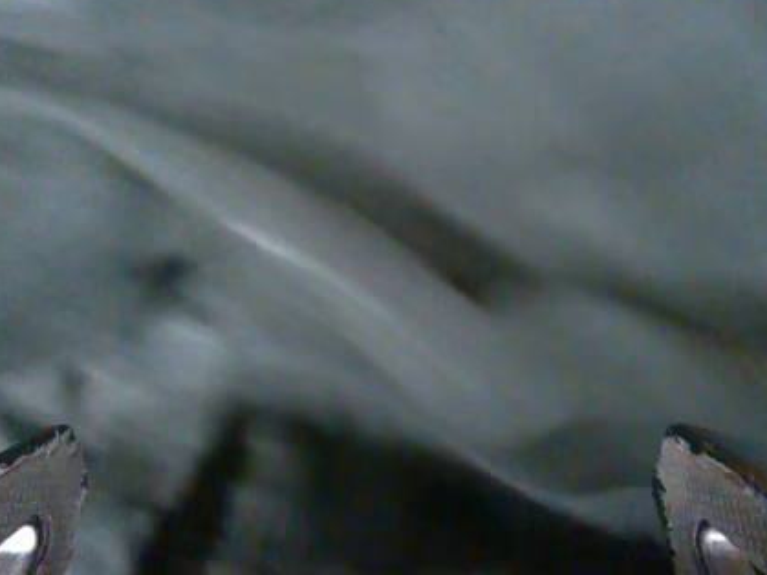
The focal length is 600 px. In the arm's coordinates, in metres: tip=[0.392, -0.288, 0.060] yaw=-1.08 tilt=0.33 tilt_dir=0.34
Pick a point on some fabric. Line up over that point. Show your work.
Fabric: at (379, 178)
Spot straight below the gripper: (358, 335)
Error right in the image ≈ 0.005 m
Error up in the image ≈ 0.044 m
Image right, in the arm's axes = (cos(yaw), sin(yaw)) = (cos(-1.08), sin(-1.08)) = (0.471, -0.882)
Image up, in the arm's axes = (-sin(yaw), cos(yaw)) = (0.882, 0.471)
Move = error right × image right + error up × image up = 0.005 × (0.471, -0.882) + 0.044 × (0.882, 0.471) = (0.041, 0.016) m
New position = tip + move = (0.392, -0.288) + (0.041, 0.016) = (0.433, -0.272) m
Distance to move = √(0.041² + 0.016²) = 0.044 m
Lined up to begin with (within 0.02 m)? 0.044 ≥ 0.02, so no
